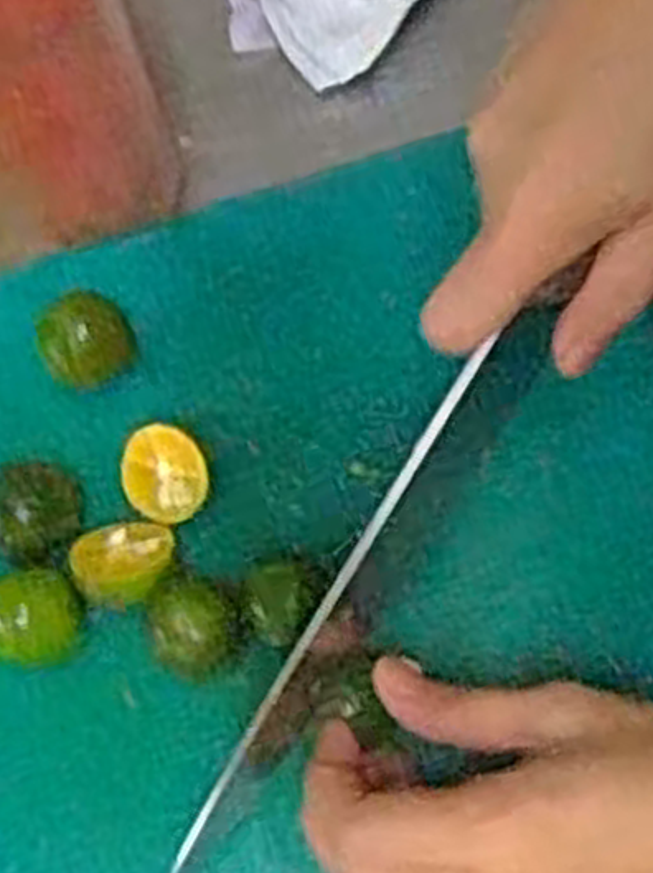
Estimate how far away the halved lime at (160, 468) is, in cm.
37.9
